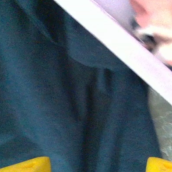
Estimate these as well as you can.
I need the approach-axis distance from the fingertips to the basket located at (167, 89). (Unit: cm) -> 1.0 cm.
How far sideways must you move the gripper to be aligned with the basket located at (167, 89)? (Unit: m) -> Right 0.034 m.
